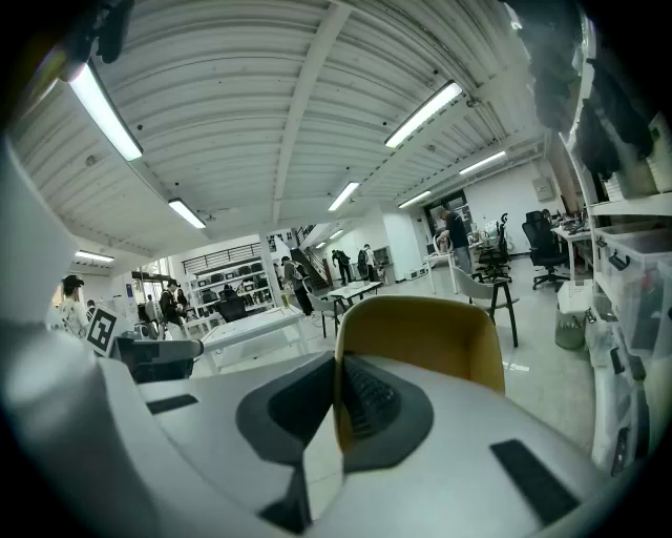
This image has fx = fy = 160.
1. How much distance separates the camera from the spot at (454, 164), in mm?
3127 mm.
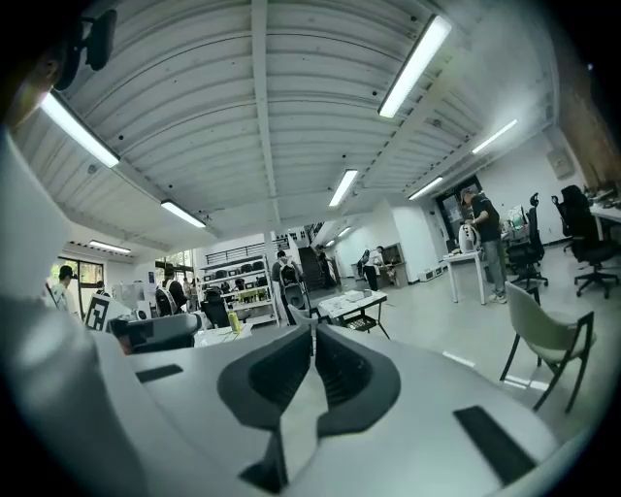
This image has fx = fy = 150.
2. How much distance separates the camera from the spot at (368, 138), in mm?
1957 mm.
